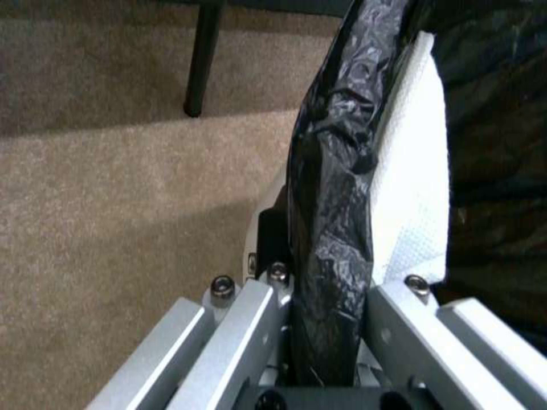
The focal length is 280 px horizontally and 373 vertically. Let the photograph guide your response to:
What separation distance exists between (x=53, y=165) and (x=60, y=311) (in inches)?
5.26

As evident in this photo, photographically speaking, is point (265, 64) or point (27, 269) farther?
point (265, 64)

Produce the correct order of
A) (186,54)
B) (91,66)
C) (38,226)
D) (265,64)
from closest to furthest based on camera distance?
(38,226), (91,66), (186,54), (265,64)

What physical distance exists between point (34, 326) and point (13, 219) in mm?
95

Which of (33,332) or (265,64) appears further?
(265,64)

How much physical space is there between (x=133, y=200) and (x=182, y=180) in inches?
2.65

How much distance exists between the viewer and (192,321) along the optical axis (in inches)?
3.11

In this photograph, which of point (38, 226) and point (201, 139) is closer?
point (38, 226)

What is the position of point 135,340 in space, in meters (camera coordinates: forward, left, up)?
(0.332, 0.165, -0.124)

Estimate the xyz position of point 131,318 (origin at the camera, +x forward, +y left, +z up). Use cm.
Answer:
(33.6, 17.2, -10.5)

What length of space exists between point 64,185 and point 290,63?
400 millimetres

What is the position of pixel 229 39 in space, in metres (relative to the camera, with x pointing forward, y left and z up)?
(0.488, 0.074, 0.220)

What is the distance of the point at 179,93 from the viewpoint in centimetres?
42.6

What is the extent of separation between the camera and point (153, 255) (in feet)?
1.189

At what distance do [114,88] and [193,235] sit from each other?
0.630ft

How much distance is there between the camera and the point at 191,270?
1.240 feet

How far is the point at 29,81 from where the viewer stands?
1.142 ft

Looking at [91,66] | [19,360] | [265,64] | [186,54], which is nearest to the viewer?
[19,360]

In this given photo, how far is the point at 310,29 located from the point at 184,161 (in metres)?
0.354

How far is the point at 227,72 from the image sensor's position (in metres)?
0.470

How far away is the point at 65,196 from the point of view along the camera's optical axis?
0.337 metres

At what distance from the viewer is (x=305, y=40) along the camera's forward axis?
564 mm

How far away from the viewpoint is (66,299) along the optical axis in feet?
1.032
